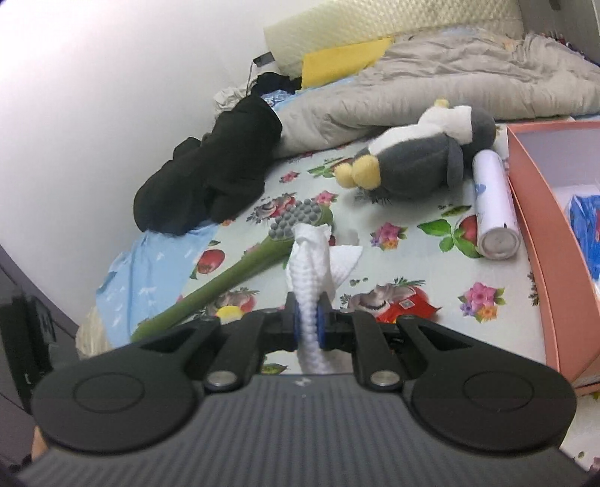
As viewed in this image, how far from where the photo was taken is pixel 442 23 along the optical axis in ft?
4.034

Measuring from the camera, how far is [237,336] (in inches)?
3.39

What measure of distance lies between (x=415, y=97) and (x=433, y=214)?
0.354 m

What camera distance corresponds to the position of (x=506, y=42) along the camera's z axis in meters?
0.721

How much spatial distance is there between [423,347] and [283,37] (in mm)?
2171

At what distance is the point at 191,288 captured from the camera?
513 millimetres

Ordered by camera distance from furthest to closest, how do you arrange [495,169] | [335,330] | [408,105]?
[408,105]
[495,169]
[335,330]

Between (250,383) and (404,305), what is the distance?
0.295m

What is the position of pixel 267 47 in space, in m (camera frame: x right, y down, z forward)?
(-0.274, -1.414, 1.767)

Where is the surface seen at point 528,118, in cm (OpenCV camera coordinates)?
(54.1, -27.6, 46.4)

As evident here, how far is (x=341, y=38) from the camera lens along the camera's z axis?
1.544 metres

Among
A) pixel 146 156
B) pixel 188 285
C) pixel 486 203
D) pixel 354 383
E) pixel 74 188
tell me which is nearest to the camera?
pixel 354 383

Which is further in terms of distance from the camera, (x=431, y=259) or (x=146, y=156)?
(x=146, y=156)

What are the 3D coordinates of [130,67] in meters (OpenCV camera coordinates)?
(-1.022, -0.978, 1.184)

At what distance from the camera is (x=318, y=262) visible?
0.158 metres

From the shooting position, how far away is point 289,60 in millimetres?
1773

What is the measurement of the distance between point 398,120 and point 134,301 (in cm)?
78.7

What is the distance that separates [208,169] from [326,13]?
1.601m

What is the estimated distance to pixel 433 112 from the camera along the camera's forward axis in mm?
429

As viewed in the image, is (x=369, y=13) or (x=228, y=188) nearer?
(x=228, y=188)

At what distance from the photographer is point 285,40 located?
167.6 centimetres

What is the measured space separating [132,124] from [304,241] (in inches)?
61.98

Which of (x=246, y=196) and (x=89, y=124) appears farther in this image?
(x=89, y=124)
